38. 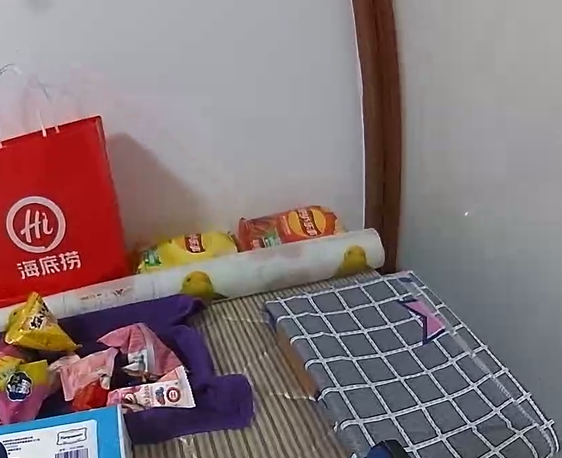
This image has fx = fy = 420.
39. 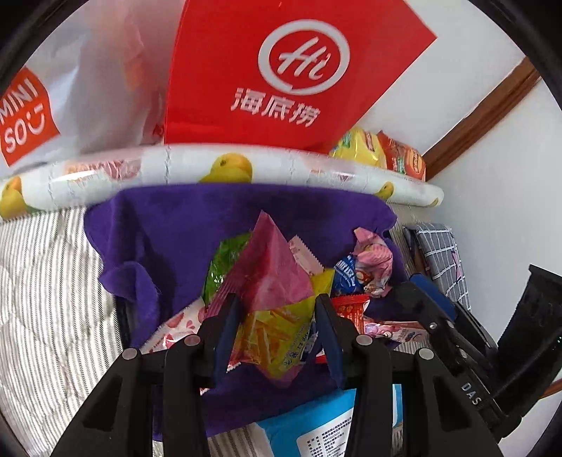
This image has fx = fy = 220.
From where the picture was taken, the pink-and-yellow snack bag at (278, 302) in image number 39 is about 4.2in away.
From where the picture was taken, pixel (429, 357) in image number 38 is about 17.9in away.
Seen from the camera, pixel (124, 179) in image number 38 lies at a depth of 26.0in.
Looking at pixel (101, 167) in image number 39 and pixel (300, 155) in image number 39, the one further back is pixel (300, 155) in image number 39.
